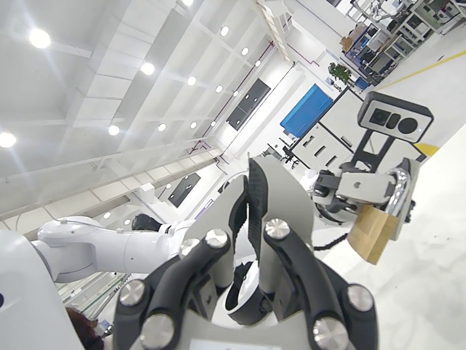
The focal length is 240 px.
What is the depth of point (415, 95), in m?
3.243
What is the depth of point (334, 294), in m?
0.068
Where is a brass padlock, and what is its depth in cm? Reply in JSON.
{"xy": [374, 233], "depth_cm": 15.1}
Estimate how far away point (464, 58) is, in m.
2.587
